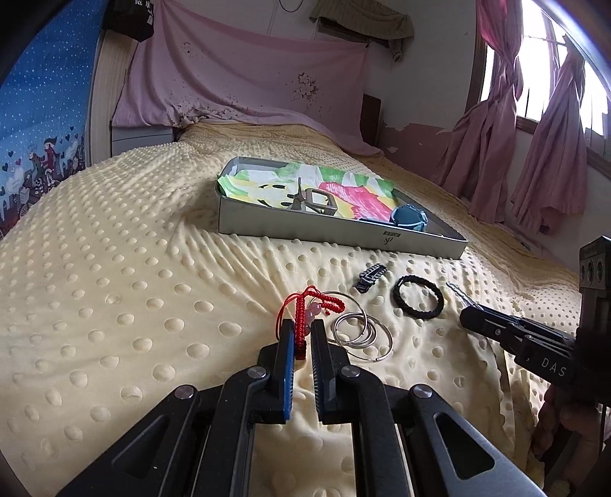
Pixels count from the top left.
The 3D distance between the pink cloth at pixel <244, 72> and the point at <150, 165> comes to 1406 mm.
The image puts the pink cloth at pixel <244, 72> at a depth of 1164 mm.
The estimated depth of the point at <159, 143> from the camera is 1023 mm.
